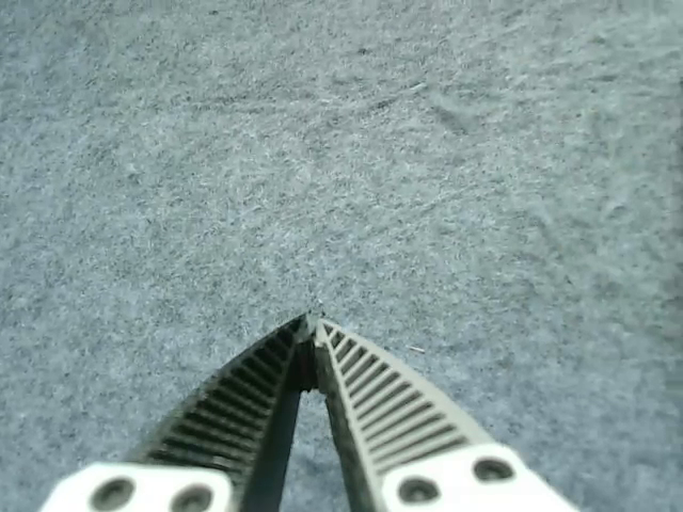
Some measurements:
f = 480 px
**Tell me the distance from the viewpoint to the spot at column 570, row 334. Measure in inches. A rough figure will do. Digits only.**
6

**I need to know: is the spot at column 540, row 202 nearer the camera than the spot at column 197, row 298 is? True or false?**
true

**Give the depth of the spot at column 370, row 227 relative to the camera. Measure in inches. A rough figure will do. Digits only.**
7

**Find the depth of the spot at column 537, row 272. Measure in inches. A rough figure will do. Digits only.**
6

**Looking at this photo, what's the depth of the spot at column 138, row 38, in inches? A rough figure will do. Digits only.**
9

